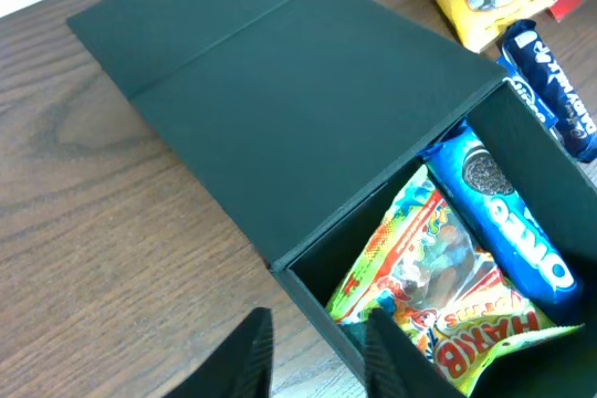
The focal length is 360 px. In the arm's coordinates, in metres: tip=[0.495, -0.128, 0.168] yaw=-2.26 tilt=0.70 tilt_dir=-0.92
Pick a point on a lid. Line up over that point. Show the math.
Lid: at (295, 93)
Going straight down, the gripper lands at: (269, 297)
Error right in the image ≈ 0.009 m
Error up in the image ≈ 0.138 m
Image right, in the arm's axes = (cos(yaw), sin(yaw)) = (cos(-2.26), sin(-2.26)) = (-0.636, -0.772)
Image up, in the arm's axes = (-sin(yaw), cos(yaw)) = (0.772, -0.636)
Move = error right × image right + error up × image up = 0.009 × (-0.636, -0.772) + 0.138 × (0.772, -0.636) = (0.101, -0.095) m
New position = tip + move = (0.495, -0.128) + (0.101, -0.095) = (0.596, -0.223) m
Length of the move = √(0.101² + (-0.095)²) = 0.139 m
Lined up already (within 0.02 m)? 0.139 ≥ 0.02, so no
